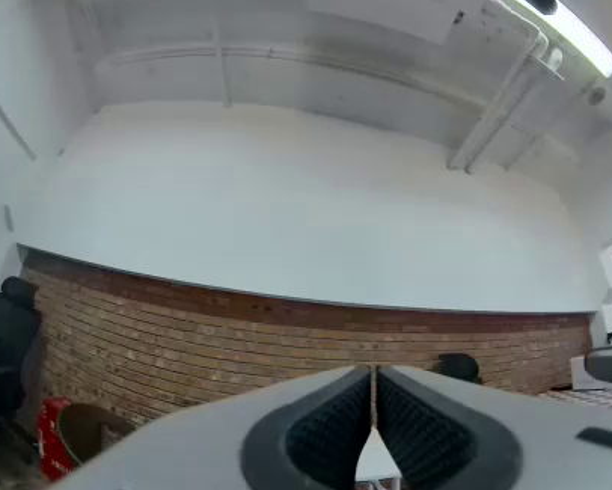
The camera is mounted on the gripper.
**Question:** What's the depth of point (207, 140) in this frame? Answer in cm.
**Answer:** About 175.2 cm

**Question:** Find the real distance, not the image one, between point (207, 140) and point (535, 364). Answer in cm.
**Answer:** About 315.5 cm

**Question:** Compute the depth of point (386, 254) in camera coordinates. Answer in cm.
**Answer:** About 132.4 cm

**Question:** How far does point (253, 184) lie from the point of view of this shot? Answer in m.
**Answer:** About 1.552 m

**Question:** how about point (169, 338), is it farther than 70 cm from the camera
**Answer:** Yes

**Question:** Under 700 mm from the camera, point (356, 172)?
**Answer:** No

